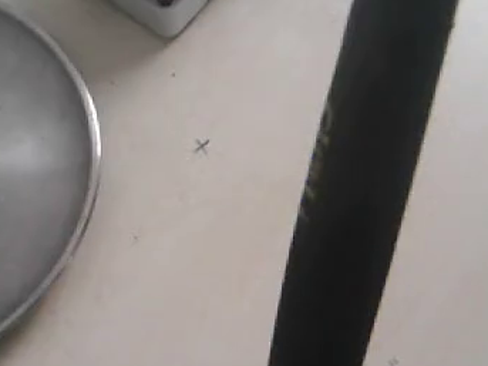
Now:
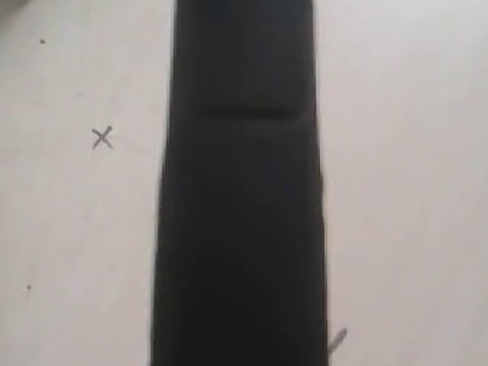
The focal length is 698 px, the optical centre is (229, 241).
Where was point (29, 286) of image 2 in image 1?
[135, 237]
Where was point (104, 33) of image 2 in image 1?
[216, 76]
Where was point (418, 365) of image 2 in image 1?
[393, 341]
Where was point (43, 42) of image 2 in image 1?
[174, 75]
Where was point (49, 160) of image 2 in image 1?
[163, 155]
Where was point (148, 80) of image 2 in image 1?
[241, 113]
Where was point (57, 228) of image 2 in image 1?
[161, 202]
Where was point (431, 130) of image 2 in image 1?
[436, 182]
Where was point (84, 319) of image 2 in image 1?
[168, 266]
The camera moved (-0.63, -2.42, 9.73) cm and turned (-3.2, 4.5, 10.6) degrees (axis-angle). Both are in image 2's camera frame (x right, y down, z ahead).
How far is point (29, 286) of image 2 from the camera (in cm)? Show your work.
Same point in image 1: (135, 237)
Lens distortion: small
With the camera's turn undone = (135, 237) rotated by (3.2, -4.5, -10.6) degrees = (76, 221)
Parallax in y = 221 - 286 = -65 px
Pixels from centre = 221 - 241 = -20 px
Depth = (focal length * move down - pixels from centre * move ahead) / parallax = (698 * (-2.42) - (-20) * 9.73) / (-65) = (-1689.16 - (-194.6)) / (-65) = -1494.56 / (-65) = 23.0 cm
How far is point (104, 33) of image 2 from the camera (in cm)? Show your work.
Same point in image 1: (216, 76)
Lens distortion: small
With the camera's turn undone = (216, 76) rotated by (3.2, -4.5, -10.6) degrees = (126, 44)
Parallax in x = 126 - 104 = 22 px
Pixels from centre = 126 - 229 = -103 px
Depth = (focal length * move right - pixels from centre * move ahead) / parallax = (698 * (-0.63) - (-103) * 9.73) / 22 = (-439.74 - (-1002.19)) / 22 = 562.45 / 22 = 25.6 cm
